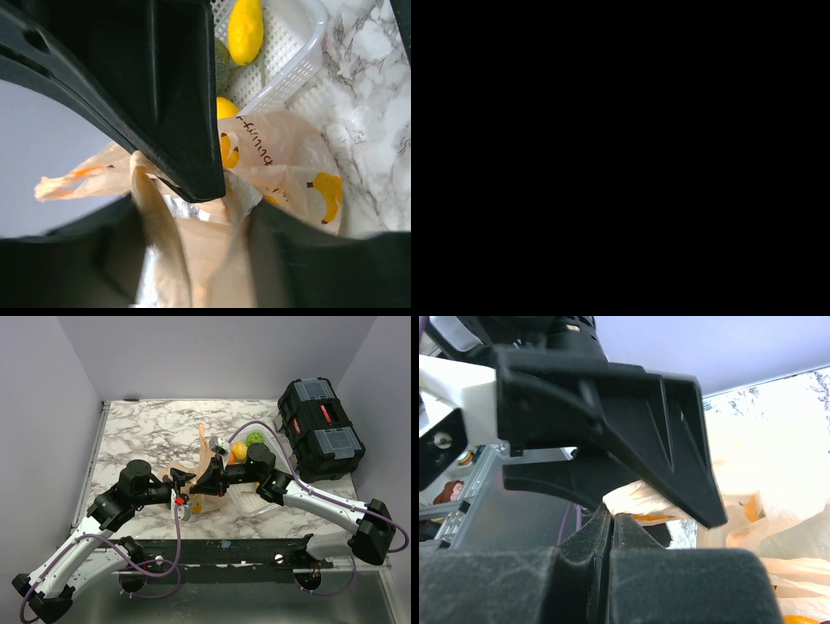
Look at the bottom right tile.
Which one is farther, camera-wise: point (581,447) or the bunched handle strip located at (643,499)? point (581,447)
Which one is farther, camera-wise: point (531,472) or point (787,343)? point (787,343)
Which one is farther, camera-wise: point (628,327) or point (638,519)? point (628,327)
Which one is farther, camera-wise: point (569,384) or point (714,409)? point (714,409)
